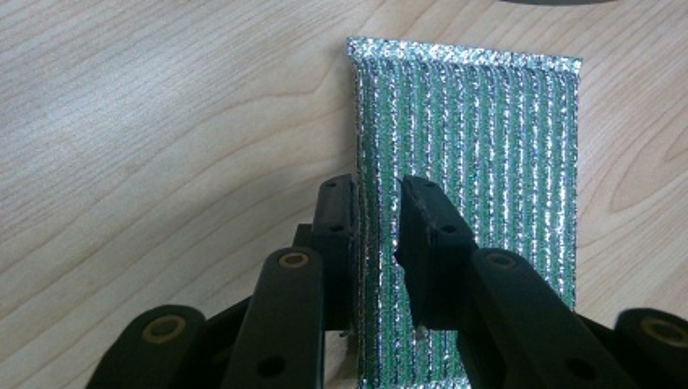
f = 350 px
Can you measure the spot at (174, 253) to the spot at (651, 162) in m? 0.209
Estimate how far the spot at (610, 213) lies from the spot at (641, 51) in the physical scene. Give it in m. 0.076
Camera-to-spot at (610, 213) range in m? 0.159
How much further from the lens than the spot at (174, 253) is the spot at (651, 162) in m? 0.043
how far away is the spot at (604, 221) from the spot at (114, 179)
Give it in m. 0.199
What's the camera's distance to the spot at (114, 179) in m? 0.116
